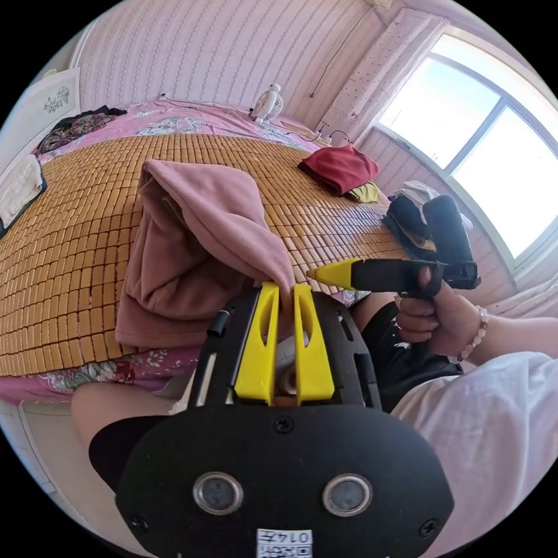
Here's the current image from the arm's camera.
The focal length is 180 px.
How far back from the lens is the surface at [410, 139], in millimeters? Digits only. 1304
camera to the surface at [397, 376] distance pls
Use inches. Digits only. 10.3
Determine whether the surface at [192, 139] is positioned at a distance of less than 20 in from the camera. Nope
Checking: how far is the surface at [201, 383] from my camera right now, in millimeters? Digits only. 62
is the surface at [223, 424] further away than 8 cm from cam Nope
